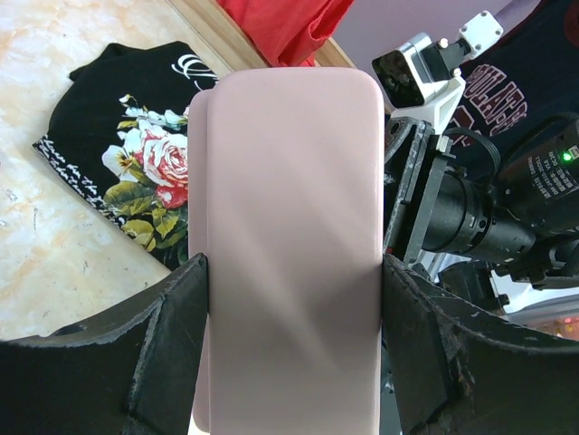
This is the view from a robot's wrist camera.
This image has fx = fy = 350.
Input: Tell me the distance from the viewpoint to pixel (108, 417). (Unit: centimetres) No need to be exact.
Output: Pixel (108, 417) sits about 7 cm away.
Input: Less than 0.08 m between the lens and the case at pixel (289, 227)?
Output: No.
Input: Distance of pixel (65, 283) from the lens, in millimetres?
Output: Looks like 289 mm.
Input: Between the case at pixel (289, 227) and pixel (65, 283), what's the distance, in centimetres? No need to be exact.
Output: Around 25 cm.
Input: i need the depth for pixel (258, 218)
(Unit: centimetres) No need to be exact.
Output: The depth is 14 cm.
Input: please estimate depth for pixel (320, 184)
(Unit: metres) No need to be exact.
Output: Somewhere near 0.14 m.
